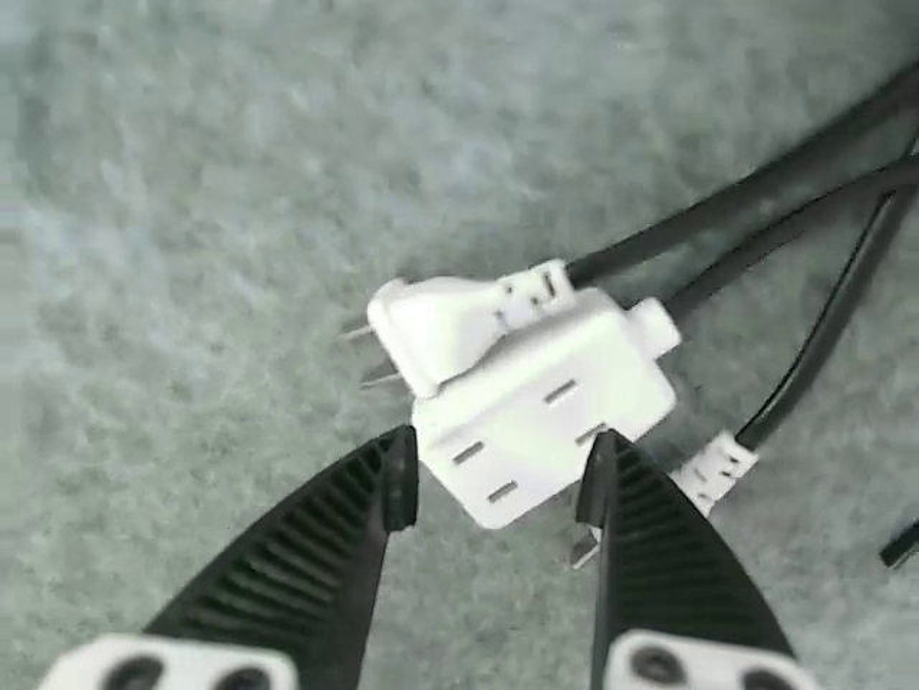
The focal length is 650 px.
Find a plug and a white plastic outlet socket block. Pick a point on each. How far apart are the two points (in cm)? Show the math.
Plug: pixel (435, 327), depth ≈ 13.1 cm
White plastic outlet socket block: pixel (509, 430), depth ≈ 13.5 cm
Difference in the image plane ≈ 2.6 cm
Depth difference = 13.5 - 13.1 = 0.4 cm
Total distance = √(difference in the image plane² + depth difference²) = √(2.6² + 0.4²) = 2.6 cm
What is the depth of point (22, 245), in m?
0.142
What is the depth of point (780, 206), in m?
0.135
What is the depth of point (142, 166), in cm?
13.4
